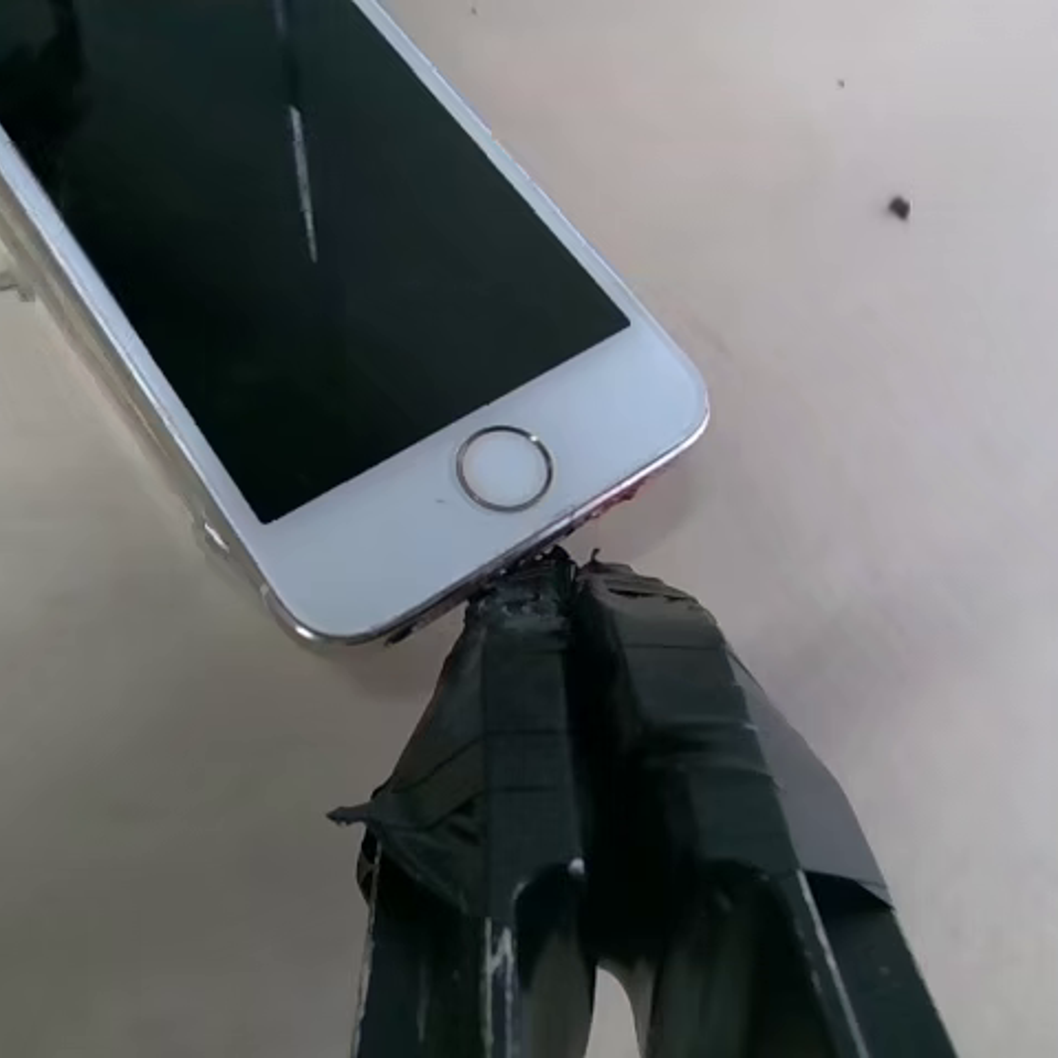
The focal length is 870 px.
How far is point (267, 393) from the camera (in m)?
0.10
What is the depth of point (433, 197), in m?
0.11
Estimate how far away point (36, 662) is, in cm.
9.7
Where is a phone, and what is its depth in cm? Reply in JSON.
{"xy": [391, 380], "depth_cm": 10.1}
